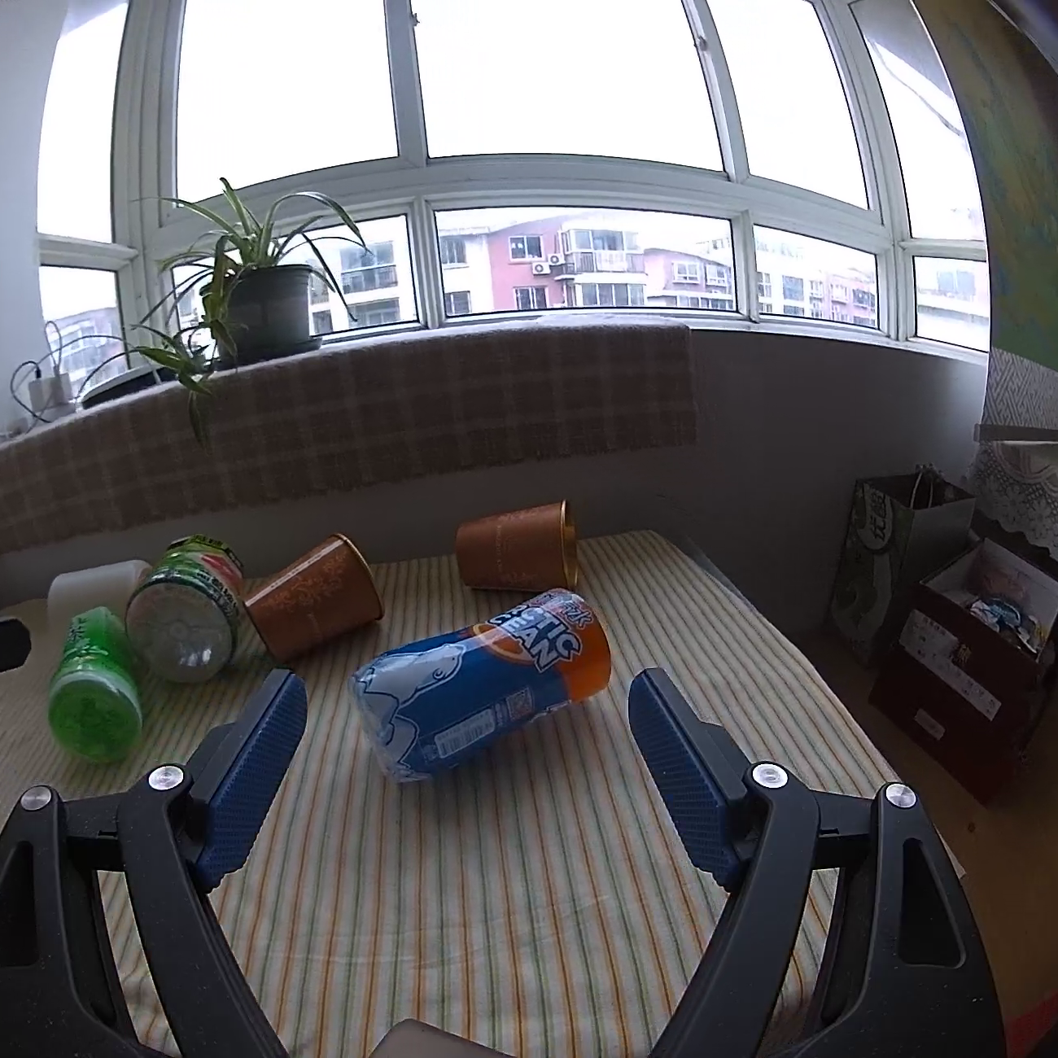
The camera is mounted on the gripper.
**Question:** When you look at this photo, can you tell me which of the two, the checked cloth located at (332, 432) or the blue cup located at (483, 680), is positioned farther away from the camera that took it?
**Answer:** checked cloth

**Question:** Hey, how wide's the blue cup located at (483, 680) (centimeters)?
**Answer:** 5.5

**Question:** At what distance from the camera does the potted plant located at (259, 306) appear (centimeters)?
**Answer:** 49.9

